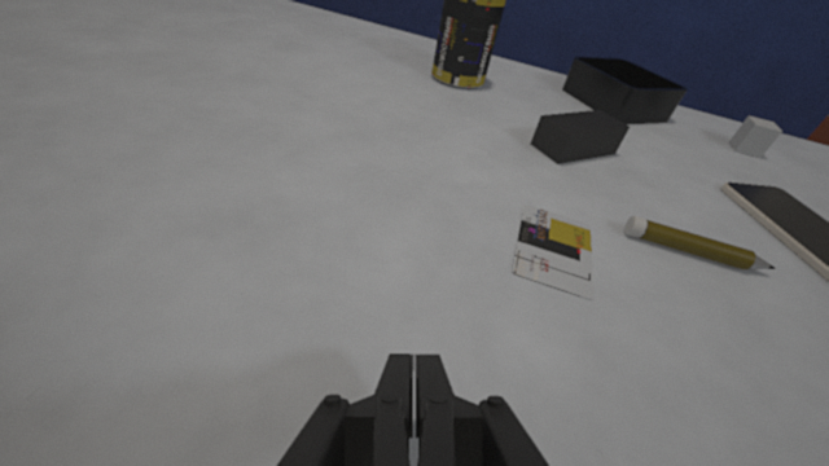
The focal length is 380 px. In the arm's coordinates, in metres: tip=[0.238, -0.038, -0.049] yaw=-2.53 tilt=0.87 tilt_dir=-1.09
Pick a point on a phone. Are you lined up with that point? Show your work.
Phone: pixel (785, 221)
Going straight down, the gripper lands at: (403, 418)
Error right in the picture: about 0.339 m
Error up in the picture: about 0.193 m
Picture right, in the arm's axes = (cos(yaw), sin(yaw)) = (cos(-2.53), sin(-2.53)) = (-0.819, -0.574)
Picture up, in the arm's axes = (-sin(yaw), cos(yaw)) = (0.574, -0.819)
Move = error right * picture right + error up * picture up = 0.339 * (-0.819, -0.574) + 0.193 * (0.574, -0.819) = (-0.167, -0.353) m
New position = tip + move = (0.238, -0.038) + (-0.167, -0.353) = (0.071, -0.391) m
Distance to move = sqrt((-0.167)^2 + (-0.353)^2) = 0.391 m
Lined up (within 0.02 m)? 0.391 >= 0.02, so no
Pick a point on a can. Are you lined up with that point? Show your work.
Can: pixel (466, 42)
Going straight down, the gripper lands at: (403, 418)
Error right in the picture: about 0.059 m
Error up in the picture: about 0.425 m
Picture right, in the arm's axes = (cos(yaw), sin(yaw)) = (cos(-2.53), sin(-2.53)) = (-0.819, -0.574)
Picture up, in the arm's axes = (-sin(yaw), cos(yaw)) = (0.574, -0.819)
Move = error right * picture right + error up * picture up = 0.059 * (-0.819, -0.574) + 0.425 * (0.574, -0.819) = (0.196, -0.382) m
New position = tip + move = (0.238, -0.038) + (0.196, -0.382) = (0.434, -0.420) m
Distance to move = sqrt(0.196^2 + (-0.382)^2) = 0.429 m
Lined up (within 0.02 m)? 0.429 >= 0.02, so no
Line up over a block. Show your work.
Block: pixel (578, 136)
Going straight down, the gripper lands at: (403, 418)
Error right in the picture: about 0.159 m
Error up in the picture: about 0.263 m
Picture right, in the arm's axes = (cos(yaw), sin(yaw)) = (cos(-2.53), sin(-2.53)) = (-0.819, -0.574)
Picture up, in the arm's axes = (-sin(yaw), cos(yaw)) = (0.574, -0.819)
Move = error right * picture right + error up * picture up = 0.159 * (-0.819, -0.574) + 0.263 * (0.574, -0.819) = (0.021, -0.307) m
New position = tip + move = (0.238, -0.038) + (0.021, -0.307) = (0.259, -0.345) m
Distance to move = sqrt(0.021^2 + (-0.307)^2) = 0.308 m
Lined up already (within 0.02 m)? 0.308 >= 0.02, so no
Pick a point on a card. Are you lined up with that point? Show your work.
Card: pixel (555, 251)
Going straight down, the gripper lands at: (403, 418)
Error right in the picture: about 0.107 m
Error up in the picture: about 0.124 m
Picture right, in the arm's axes = (cos(yaw), sin(yaw)) = (cos(-2.53), sin(-2.53)) = (-0.819, -0.574)
Picture up, in the arm's axes = (-sin(yaw), cos(yaw)) = (0.574, -0.819)
Move = error right * picture right + error up * picture up = 0.107 * (-0.819, -0.574) + 0.124 * (0.574, -0.819) = (-0.016, -0.163) m
New position = tip + move = (0.238, -0.038) + (-0.016, -0.163) = (0.222, -0.201) m
Distance to move = sqrt((-0.016)^2 + (-0.163)^2) = 0.164 m
Lined up (within 0.02 m)? 0.164 >= 0.02, so no
